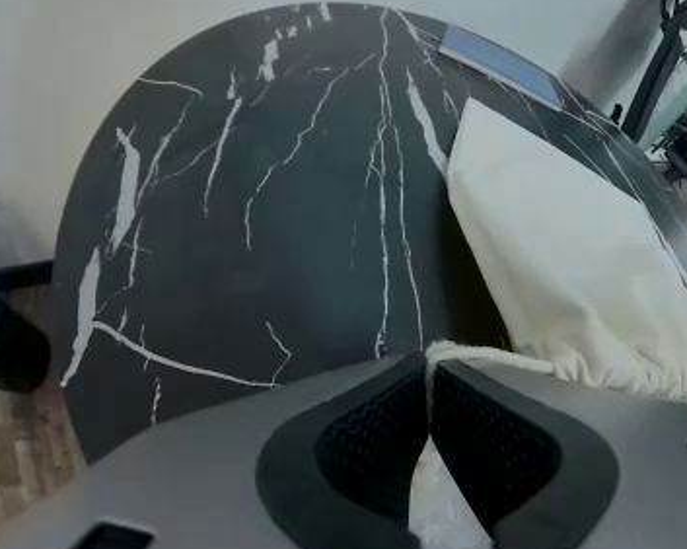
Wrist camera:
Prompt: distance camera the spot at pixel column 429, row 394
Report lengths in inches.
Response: 4.2

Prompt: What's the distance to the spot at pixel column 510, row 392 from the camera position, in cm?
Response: 7.5

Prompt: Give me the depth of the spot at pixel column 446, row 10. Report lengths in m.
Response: 0.376

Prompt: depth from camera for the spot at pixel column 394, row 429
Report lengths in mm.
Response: 93

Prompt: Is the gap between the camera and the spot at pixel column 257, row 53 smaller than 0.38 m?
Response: yes

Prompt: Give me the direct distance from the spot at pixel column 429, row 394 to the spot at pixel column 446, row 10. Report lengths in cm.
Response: 61.0

